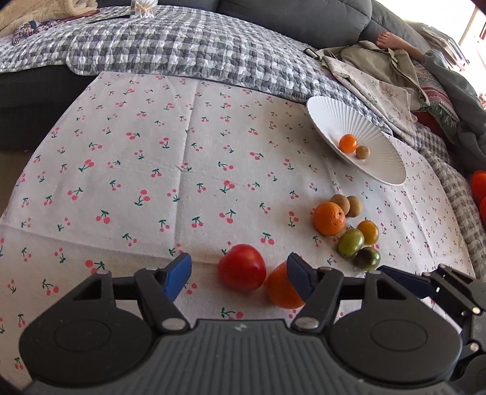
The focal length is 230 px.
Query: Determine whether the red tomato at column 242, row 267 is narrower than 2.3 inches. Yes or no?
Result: Yes.
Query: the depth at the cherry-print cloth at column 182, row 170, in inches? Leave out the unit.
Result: 9.2
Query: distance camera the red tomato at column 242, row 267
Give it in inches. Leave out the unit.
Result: 6.4
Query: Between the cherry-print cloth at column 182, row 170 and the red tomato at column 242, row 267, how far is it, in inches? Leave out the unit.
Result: 5.0
